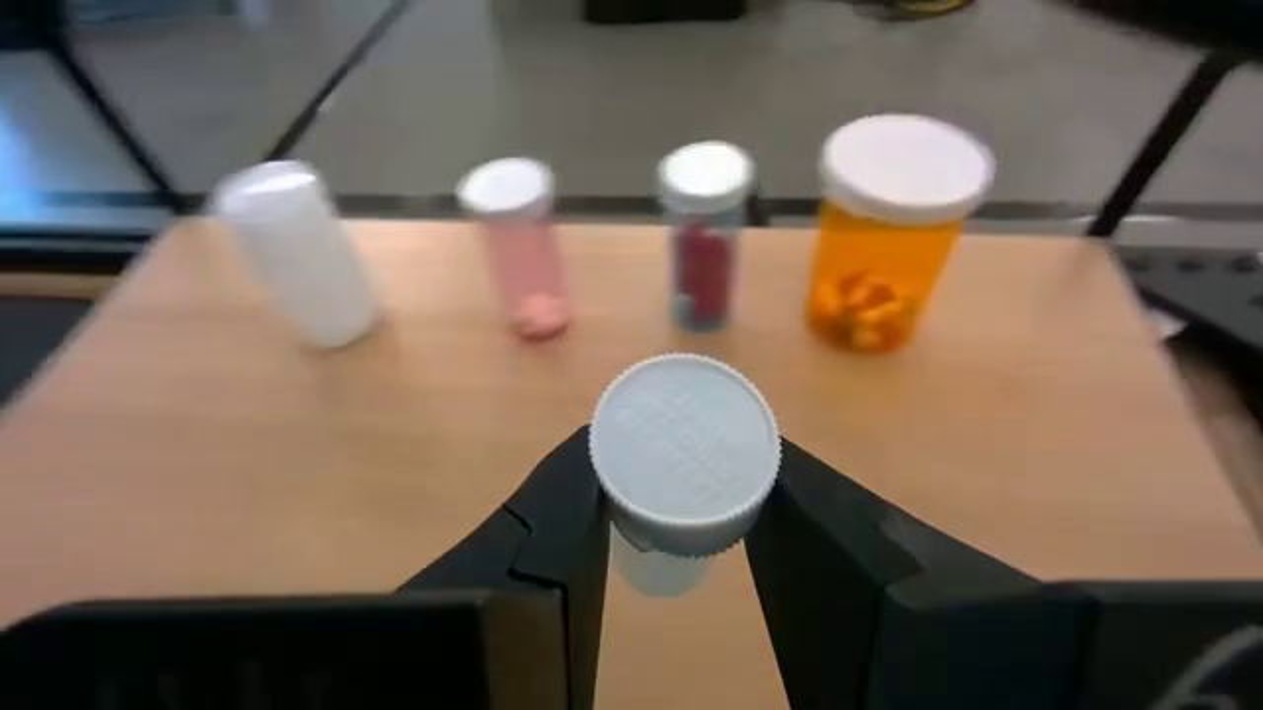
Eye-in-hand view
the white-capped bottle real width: 25 millimeters.
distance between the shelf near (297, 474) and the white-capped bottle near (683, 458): 166 millimeters.
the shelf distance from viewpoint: 205 millimeters.
